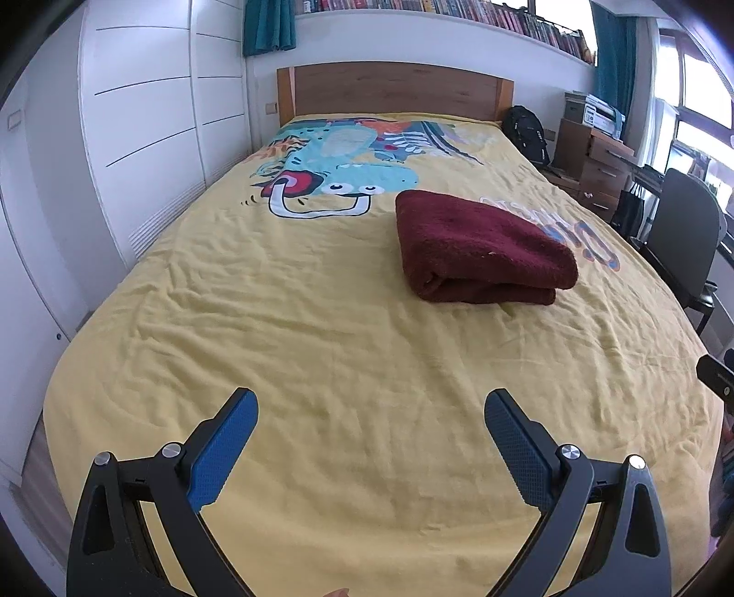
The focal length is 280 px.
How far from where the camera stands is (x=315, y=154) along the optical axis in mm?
992

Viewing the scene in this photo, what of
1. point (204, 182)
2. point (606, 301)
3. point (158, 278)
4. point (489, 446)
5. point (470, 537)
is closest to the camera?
point (470, 537)

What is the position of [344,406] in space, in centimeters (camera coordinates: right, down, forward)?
(-2.5, 10.0, 27.5)

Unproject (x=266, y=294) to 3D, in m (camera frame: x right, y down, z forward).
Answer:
(-0.147, -0.019, 0.389)

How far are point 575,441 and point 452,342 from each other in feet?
0.640

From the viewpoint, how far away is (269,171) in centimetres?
85.1

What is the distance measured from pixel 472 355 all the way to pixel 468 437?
0.334 ft

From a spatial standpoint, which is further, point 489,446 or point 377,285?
point 377,285

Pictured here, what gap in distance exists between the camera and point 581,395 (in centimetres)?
26.3

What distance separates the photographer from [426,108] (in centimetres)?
147.2

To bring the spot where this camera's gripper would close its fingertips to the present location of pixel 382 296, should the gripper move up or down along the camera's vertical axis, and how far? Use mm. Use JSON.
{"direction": "up", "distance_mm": 49}

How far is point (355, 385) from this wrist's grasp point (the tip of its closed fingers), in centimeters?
16.8

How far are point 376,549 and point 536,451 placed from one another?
0.196 metres

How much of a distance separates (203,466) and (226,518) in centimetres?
20.1

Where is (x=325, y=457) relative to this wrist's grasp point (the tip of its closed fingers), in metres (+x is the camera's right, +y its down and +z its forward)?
(-0.041, 0.106, 0.107)

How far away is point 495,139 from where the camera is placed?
4.181 feet

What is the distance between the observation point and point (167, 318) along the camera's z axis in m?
0.360

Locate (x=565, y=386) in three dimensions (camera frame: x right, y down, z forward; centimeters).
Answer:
(24.0, 9.6, 27.4)

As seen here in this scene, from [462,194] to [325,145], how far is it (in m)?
0.737

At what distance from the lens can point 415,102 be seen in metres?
1.454

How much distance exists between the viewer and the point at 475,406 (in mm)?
267

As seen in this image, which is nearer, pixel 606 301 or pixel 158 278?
pixel 606 301

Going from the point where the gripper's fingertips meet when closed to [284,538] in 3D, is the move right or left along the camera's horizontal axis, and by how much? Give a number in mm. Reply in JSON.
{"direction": "left", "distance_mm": 72}

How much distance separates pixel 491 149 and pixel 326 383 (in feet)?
4.667

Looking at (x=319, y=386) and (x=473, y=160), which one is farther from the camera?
(x=473, y=160)

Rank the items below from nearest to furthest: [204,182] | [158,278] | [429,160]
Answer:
[158,278] < [429,160] < [204,182]

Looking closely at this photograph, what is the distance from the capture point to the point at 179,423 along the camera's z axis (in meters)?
0.247
